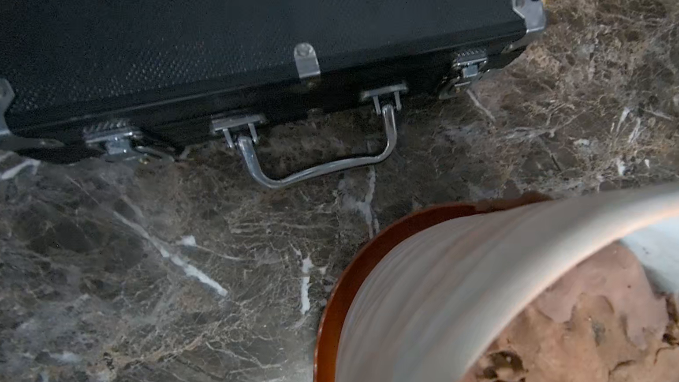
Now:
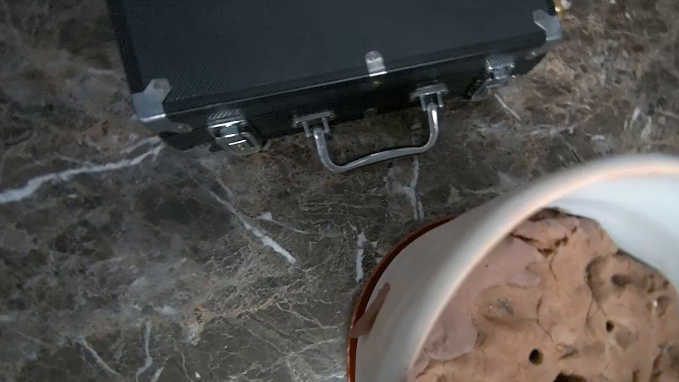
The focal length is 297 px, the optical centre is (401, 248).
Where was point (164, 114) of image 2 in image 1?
[8, 129]
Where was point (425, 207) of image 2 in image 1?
[383, 225]
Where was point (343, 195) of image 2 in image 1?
[283, 213]
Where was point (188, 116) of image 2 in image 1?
[48, 130]
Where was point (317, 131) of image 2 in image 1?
[243, 139]
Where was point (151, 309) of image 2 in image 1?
[47, 357]
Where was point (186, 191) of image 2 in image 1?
[82, 211]
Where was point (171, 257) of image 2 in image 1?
[68, 294]
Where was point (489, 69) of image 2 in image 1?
[457, 65]
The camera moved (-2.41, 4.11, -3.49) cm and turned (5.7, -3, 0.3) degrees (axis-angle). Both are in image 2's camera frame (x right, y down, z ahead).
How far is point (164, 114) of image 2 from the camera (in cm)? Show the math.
Same point in image 1: (8, 129)
Lens distortion: small, but non-square pixels can throw off triangulation
Estimated depth ≈ 17.9 cm
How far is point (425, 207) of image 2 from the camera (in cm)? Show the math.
Same point in image 1: (383, 225)
Lens distortion: small
With the camera's turn undone = (383, 225) rotated by (-5.7, 3, -0.3) degrees = (399, 255)
Shift in y = 255 − 207 = 48 px
Pixels from centre = 255 − 248 = 7 px
Depth = (focal length × move down − pixels from centre × move ahead) ÷ shift = (297 × 4.11 − 7 × (-3.49)) ÷ 48 = (1220.67 − (-24.43)) ÷ 48 = 1245.1 ÷ 48 = 25.9 cm
